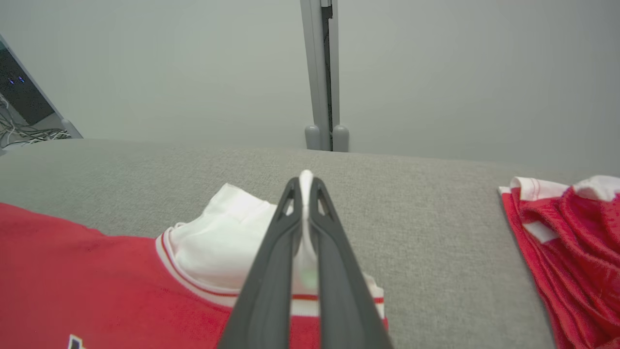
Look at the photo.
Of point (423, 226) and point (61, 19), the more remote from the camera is point (61, 19).
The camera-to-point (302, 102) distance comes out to 560 mm.
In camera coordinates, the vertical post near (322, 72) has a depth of 512 mm.
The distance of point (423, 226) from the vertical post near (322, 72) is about 412 mm.
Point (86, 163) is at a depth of 345 mm.
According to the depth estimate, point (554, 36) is 364 mm from the camera.
